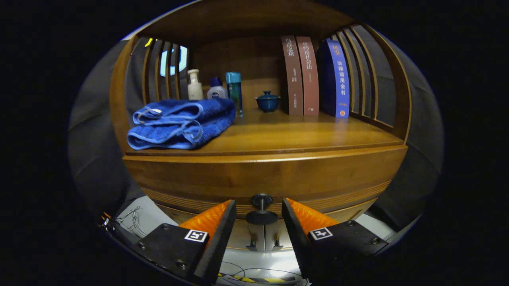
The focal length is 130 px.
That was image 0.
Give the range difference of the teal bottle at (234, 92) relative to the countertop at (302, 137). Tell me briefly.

It's 146 mm farther away.

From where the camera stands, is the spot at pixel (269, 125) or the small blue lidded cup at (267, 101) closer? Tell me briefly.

Pretty sure it's the spot at pixel (269, 125).

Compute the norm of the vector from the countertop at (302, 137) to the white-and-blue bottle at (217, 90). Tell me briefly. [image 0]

That's roughly 294 mm.

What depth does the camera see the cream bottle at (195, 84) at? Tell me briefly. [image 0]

Its depth is about 298 mm.

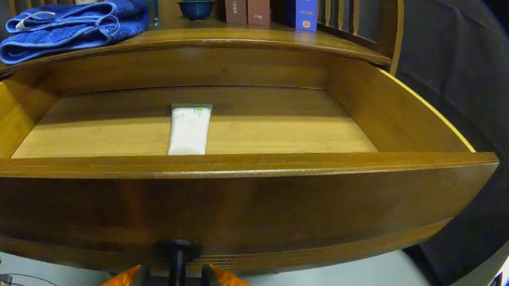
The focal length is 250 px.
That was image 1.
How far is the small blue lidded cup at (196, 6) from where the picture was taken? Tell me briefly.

It's about 403 mm away.

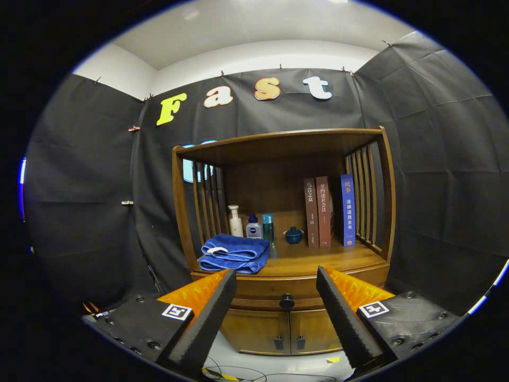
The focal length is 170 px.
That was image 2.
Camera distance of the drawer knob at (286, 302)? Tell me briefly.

I'd estimate 311 mm.

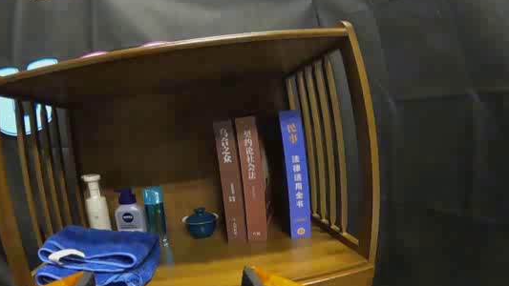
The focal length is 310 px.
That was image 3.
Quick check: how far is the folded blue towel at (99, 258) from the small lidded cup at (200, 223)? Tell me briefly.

About 242 mm apart.

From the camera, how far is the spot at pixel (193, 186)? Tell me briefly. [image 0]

The camera is 145 mm from the spot at pixel (193, 186).

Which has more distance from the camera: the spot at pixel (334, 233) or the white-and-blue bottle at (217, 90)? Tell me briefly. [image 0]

It would be the white-and-blue bottle at (217, 90).

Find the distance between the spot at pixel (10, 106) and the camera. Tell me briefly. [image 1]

That's 213 mm.

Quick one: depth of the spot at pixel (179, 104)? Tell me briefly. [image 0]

Close to 234 mm.

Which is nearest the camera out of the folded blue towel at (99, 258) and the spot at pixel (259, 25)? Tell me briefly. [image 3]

Should be the folded blue towel at (99, 258).

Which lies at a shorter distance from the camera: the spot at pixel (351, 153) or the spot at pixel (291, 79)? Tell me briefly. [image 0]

The spot at pixel (351, 153) is in front.

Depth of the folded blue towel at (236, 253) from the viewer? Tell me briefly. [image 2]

It's about 445 mm away.

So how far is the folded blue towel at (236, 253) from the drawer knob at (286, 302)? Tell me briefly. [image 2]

Roughly 203 mm.

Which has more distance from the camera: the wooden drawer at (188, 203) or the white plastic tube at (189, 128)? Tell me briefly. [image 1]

The more distant is the white plastic tube.

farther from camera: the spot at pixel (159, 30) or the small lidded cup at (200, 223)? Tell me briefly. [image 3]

Probably the spot at pixel (159, 30).

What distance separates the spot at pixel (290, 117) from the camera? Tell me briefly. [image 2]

It's about 1126 mm away.

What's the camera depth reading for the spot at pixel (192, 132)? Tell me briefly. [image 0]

It's 142 mm away.

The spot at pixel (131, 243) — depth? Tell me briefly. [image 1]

114 mm, roughly.

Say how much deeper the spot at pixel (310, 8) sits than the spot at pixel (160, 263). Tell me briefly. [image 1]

That's about 260 mm.

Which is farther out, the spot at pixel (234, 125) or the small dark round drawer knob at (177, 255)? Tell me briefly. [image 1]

the spot at pixel (234, 125)

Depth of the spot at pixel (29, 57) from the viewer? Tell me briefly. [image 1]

Around 195 mm.

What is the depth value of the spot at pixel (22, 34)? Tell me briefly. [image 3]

I'd say 923 mm.

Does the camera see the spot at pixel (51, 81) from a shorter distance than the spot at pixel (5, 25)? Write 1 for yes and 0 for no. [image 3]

1

